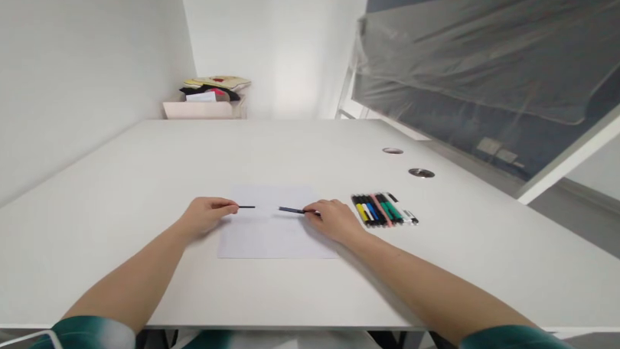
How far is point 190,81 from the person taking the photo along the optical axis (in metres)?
1.839

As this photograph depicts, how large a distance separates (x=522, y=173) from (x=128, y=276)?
1.029 metres

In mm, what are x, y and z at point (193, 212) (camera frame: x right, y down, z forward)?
(-202, 86, 378)

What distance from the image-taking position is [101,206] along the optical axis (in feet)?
1.467

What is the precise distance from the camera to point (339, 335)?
343 mm

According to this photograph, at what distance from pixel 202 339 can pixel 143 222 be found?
0.307 metres

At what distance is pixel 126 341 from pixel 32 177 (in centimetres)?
70.4

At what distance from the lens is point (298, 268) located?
372 millimetres

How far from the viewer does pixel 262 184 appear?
2.090ft

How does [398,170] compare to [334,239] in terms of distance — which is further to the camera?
[398,170]

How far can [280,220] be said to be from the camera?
1.602 ft

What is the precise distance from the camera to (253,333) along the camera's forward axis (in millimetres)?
302

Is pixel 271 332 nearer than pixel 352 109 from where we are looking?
Yes

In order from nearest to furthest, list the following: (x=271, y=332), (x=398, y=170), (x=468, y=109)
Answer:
(x=271, y=332) → (x=398, y=170) → (x=468, y=109)

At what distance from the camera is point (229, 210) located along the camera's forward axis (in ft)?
1.387

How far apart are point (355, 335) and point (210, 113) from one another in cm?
159.3

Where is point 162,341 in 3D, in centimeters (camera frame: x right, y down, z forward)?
(-29.9, 45.8, 37.3)

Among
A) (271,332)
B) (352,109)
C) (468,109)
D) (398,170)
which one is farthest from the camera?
(352,109)

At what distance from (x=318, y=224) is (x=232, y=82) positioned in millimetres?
1999

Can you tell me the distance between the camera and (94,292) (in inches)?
8.21

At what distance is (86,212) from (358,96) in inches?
80.90

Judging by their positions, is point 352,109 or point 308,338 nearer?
point 308,338

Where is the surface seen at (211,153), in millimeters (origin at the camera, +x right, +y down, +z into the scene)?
(-348, -99, 824)
